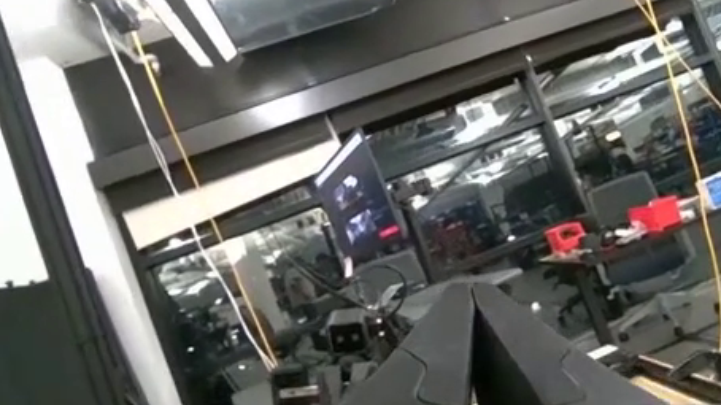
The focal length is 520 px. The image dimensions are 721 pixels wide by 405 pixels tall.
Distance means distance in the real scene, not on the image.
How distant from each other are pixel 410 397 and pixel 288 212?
3983 millimetres

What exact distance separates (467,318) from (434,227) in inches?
165.67

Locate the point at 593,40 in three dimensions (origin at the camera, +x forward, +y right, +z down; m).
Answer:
(4.011, 1.883, -1.316)

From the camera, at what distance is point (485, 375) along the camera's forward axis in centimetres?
8.7

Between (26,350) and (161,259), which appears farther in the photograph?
(161,259)

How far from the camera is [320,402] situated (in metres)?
0.610

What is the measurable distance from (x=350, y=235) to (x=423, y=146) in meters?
2.651

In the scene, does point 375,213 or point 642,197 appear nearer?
point 375,213

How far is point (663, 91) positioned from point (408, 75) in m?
2.216

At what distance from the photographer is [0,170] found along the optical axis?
3686mm

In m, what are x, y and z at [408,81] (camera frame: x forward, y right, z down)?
(3.889, 0.373, -0.904)

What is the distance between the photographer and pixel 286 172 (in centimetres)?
391.1

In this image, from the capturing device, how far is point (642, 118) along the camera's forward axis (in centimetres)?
411.8

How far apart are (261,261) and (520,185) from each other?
85.02 inches

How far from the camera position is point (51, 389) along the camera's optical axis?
3109 millimetres

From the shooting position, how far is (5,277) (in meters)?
3.341

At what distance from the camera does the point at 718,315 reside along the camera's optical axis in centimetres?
327.9

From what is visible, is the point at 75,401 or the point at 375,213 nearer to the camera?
the point at 375,213

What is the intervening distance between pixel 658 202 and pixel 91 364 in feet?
8.661

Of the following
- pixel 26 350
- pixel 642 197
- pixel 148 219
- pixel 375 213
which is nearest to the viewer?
pixel 375 213

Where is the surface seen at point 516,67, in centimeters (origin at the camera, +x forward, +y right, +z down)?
(397.3, 123.3, -106.3)

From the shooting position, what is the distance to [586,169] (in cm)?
410.9

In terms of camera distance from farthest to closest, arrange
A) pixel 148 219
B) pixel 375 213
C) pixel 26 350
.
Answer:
pixel 148 219
pixel 26 350
pixel 375 213
